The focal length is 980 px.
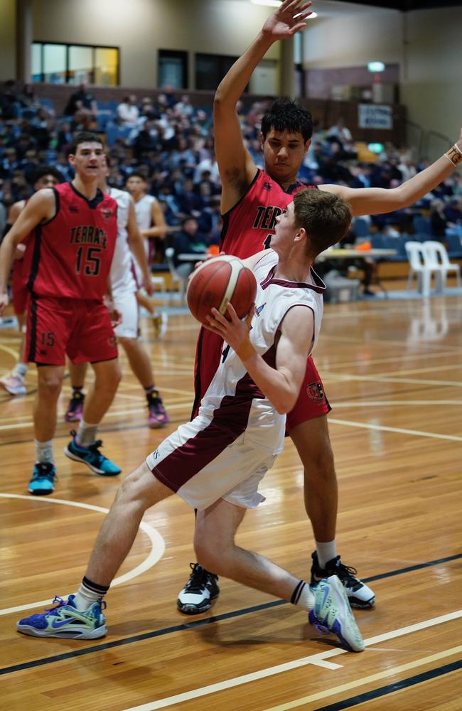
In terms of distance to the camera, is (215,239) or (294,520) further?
(215,239)

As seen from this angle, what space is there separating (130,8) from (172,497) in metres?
23.2

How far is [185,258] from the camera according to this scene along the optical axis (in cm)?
1531

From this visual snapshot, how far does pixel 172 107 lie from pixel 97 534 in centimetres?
2031

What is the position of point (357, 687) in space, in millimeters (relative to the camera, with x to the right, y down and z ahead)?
(352, 926, 2736)

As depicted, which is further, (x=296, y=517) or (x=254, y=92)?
(x=254, y=92)

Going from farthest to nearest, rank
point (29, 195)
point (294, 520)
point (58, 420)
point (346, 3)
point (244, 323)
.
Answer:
point (346, 3) → point (29, 195) → point (58, 420) → point (294, 520) → point (244, 323)

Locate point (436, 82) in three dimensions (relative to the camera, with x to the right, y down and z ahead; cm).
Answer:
(609, -812, 2909)

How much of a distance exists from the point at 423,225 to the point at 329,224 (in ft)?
63.7

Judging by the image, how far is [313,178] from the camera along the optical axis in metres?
22.5

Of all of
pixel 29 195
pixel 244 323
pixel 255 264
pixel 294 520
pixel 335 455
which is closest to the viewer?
pixel 244 323

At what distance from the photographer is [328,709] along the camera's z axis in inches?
102

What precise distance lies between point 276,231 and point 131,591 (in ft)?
4.77

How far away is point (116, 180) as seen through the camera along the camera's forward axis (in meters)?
18.0

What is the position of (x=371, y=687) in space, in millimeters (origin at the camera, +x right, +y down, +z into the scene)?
(392, 926, 2734)

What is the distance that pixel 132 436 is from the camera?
258 inches

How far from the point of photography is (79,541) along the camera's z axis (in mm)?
4230

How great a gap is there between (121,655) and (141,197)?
755 cm

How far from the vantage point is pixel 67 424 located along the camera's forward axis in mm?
7023

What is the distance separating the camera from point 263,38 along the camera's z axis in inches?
124

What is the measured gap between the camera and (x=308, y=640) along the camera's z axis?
10.3 ft

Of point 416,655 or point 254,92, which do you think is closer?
point 416,655

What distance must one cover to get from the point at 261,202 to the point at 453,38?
27086mm
